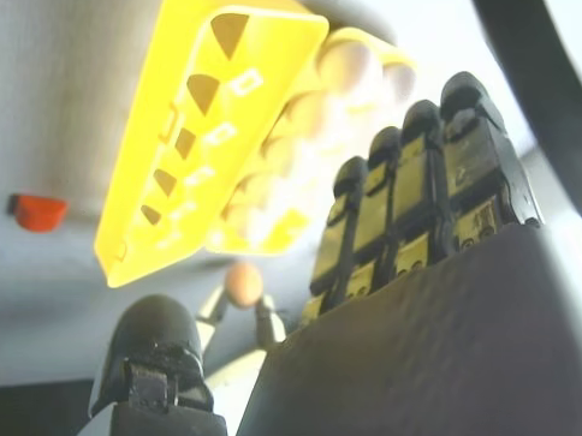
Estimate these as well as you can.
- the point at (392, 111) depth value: 272 millimetres.
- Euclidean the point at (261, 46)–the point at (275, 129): 58 millimetres.
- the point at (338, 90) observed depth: 237 millimetres.
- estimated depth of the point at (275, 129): 274 millimetres.
